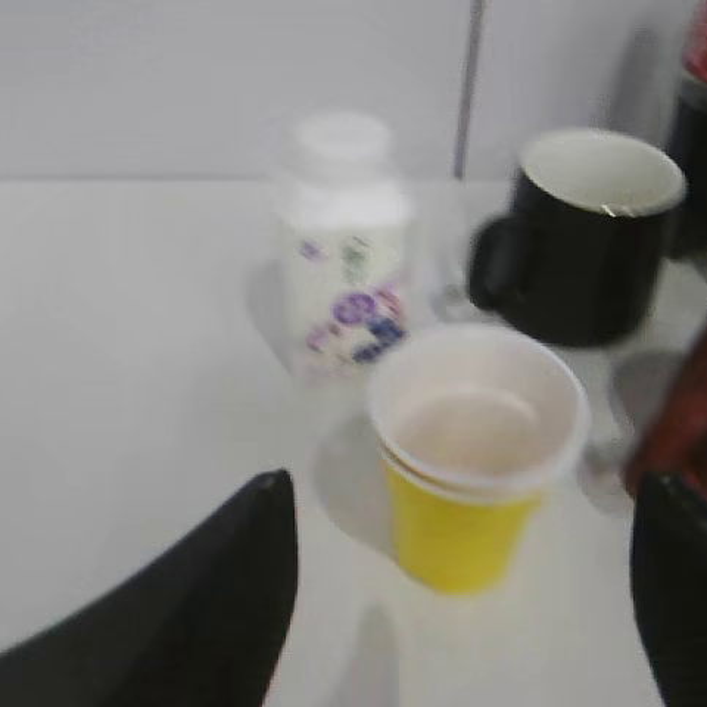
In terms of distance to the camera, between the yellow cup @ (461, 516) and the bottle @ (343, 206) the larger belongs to the bottle.
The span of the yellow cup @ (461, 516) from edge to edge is 6.5 centimetres.
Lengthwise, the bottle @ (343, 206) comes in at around 11.3 centimetres.
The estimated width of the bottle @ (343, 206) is 5.1 centimetres.
